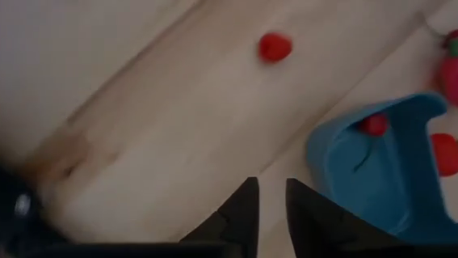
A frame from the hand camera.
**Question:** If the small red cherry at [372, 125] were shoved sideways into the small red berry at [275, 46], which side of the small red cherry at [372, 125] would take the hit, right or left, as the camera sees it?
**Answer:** Left.

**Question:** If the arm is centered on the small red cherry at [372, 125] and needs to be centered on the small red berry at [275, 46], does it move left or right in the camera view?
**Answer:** Left.

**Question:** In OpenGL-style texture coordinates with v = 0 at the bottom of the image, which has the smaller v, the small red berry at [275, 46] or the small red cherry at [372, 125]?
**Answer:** The small red cherry.

